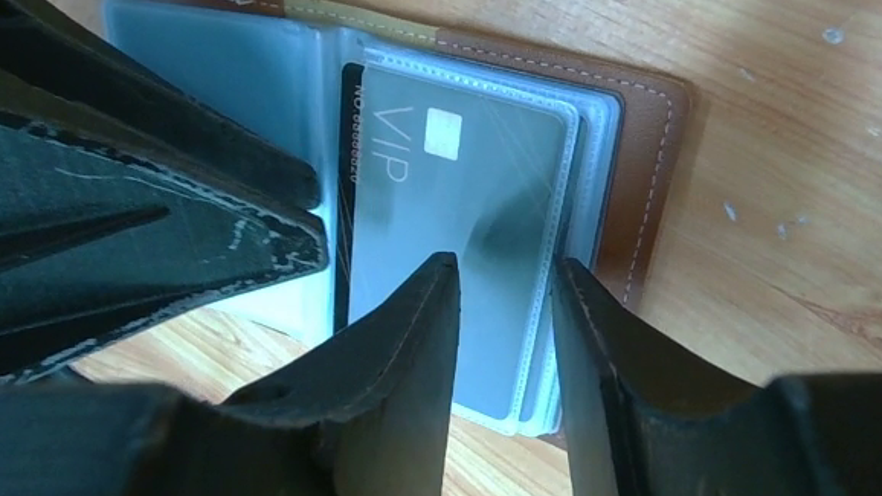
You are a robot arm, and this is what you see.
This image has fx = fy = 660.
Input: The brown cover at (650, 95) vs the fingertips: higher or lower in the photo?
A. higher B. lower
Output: A
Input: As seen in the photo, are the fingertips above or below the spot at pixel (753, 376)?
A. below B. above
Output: B
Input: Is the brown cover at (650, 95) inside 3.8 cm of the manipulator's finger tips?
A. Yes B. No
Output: B
